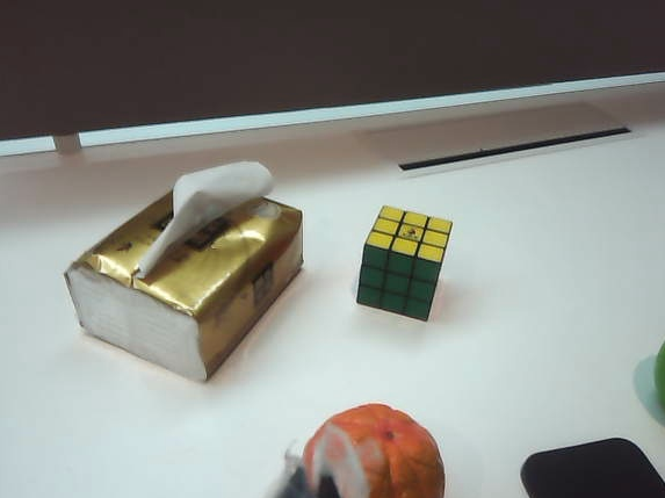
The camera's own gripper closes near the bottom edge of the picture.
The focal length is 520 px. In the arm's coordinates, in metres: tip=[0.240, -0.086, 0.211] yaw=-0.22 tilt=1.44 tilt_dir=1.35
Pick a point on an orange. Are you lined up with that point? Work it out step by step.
Orange: pixel (385, 470)
Spot straight below the gripper: below the picture
Offset right in the picture ≈ 0.025 m
Offset up in the picture ≈ 0.082 m
Picture right, in the arm's axes = (cos(yaw), sin(yaw)) = (cos(-0.22), sin(-0.22)) = (0.976, -0.218)
Picture up, in the arm's axes = (-sin(yaw), cos(yaw)) = (0.218, 0.976)
Move = offset right * picture right + offset up * picture up = 0.025 * (0.976, -0.218) + 0.082 * (0.218, 0.976) = (0.042, 0.075) m
Goal = tip + move = (0.240, -0.086) + (0.042, 0.075) = (0.282, -0.011) m
Length of the move = sqrt(0.042^2 + 0.075^2) = 0.086 m
Lined up (within 0.02 m)? 0.086 >= 0.02, so no
